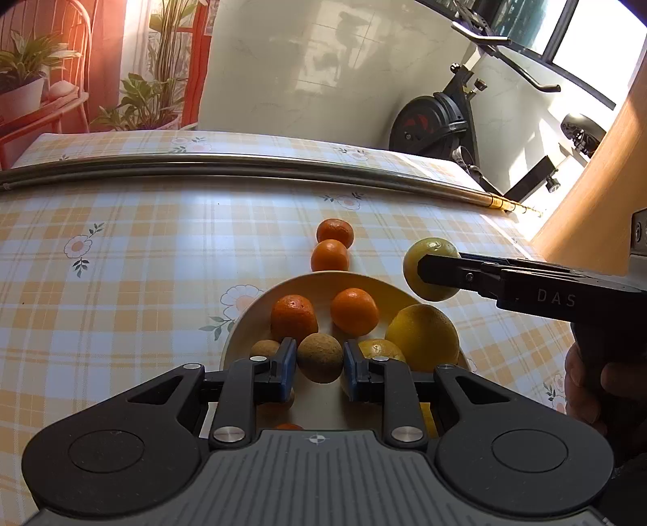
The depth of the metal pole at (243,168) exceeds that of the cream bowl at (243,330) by 0.145 m.
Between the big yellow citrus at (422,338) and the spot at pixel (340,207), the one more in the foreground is the big yellow citrus at (422,338).
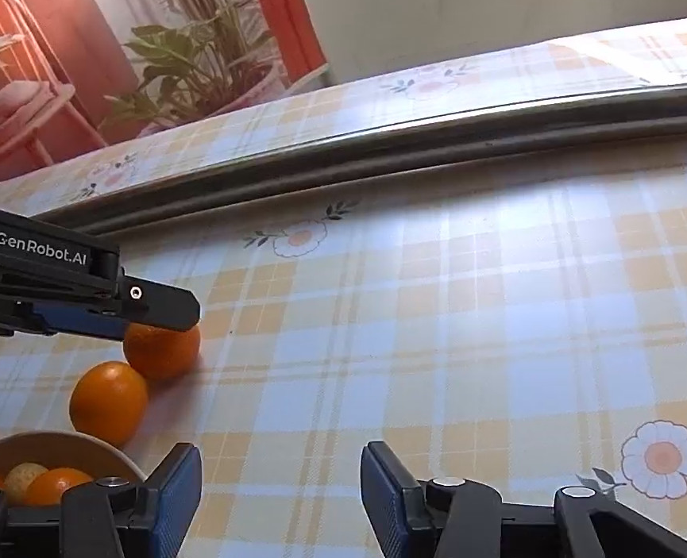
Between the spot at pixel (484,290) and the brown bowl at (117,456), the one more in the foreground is the brown bowl at (117,456).
